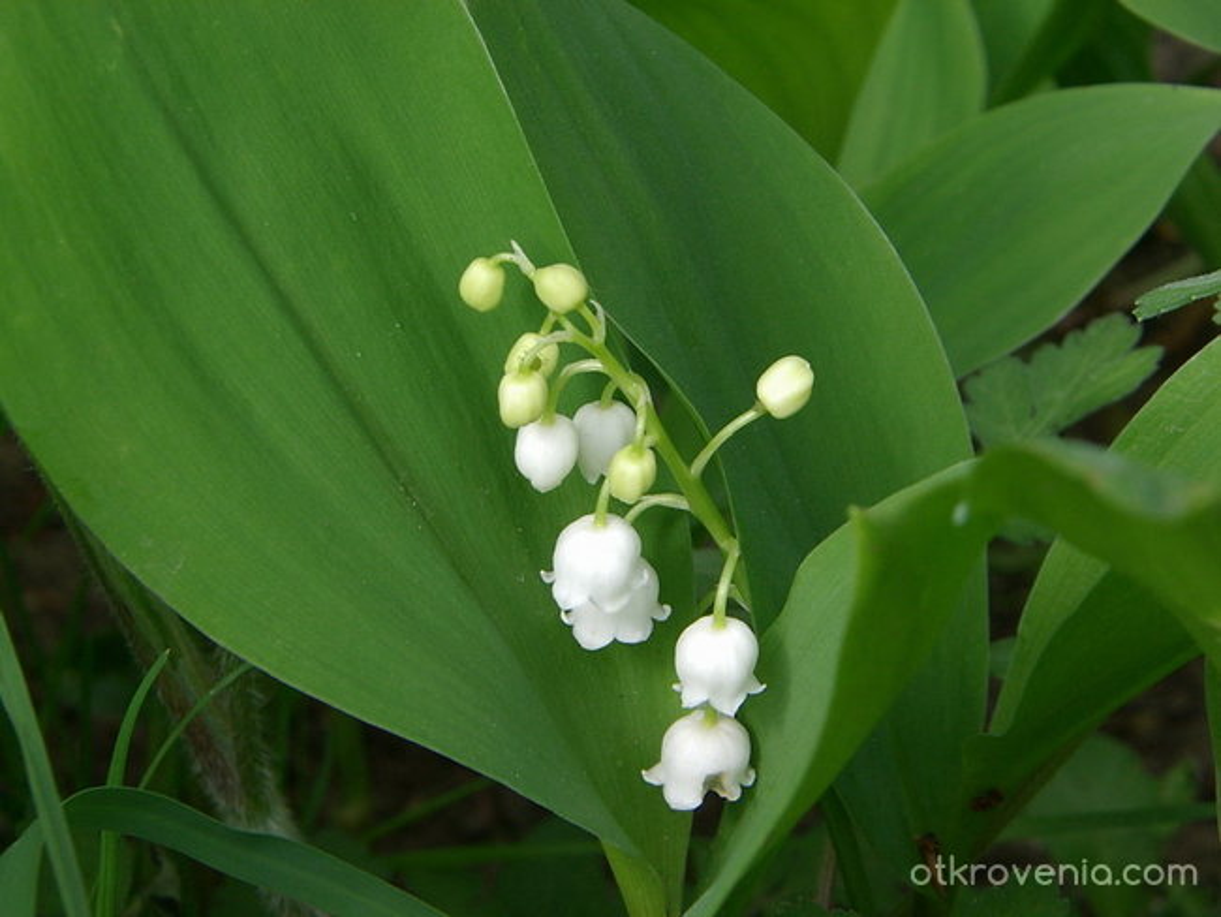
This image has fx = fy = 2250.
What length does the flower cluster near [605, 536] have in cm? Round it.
That's around 4 cm.
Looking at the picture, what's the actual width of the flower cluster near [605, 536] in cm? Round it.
About 2 cm.
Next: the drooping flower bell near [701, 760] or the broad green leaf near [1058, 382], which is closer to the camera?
It's the drooping flower bell.
